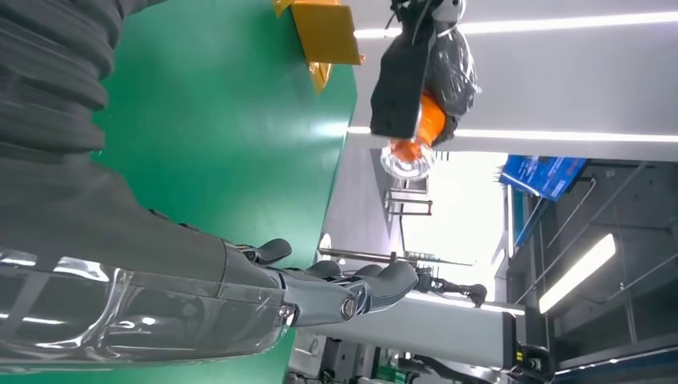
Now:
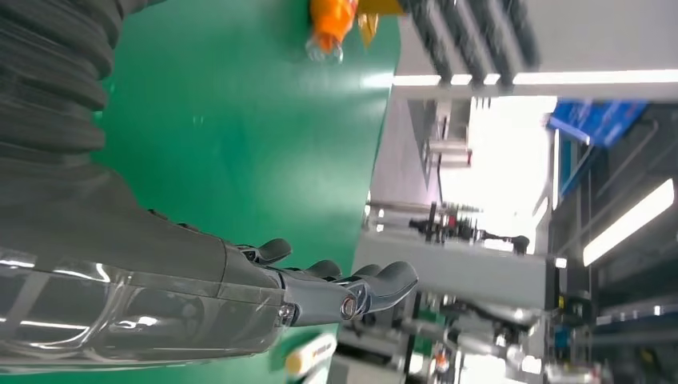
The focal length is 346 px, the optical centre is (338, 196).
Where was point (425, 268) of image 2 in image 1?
[383, 321]
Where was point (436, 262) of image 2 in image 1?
[394, 315]
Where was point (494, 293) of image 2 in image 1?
[453, 347]
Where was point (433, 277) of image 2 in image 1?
[391, 330]
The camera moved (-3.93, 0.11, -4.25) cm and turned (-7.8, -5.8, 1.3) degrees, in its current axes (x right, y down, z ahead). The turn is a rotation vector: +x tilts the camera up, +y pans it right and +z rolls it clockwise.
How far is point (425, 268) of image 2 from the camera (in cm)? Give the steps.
Same point in image 1: (383, 321)
Lens distortion: small
Without the rotation = (383, 321) rotated by (7.8, 5.8, -1.3) degrees = (419, 270)
Shift in x = 419 - 425 = -6 px, too small to triangulate
Depth by eye ≈ 145.0 cm
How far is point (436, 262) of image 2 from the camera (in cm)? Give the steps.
Same point in image 1: (394, 315)
Lens distortion: small
Without the rotation = (394, 315) rotated by (7.8, 5.8, -1.3) degrees = (430, 265)
Shift in x = 430 - 436 = -6 px, too small to triangulate
Depth by eye ≈ 144.4 cm
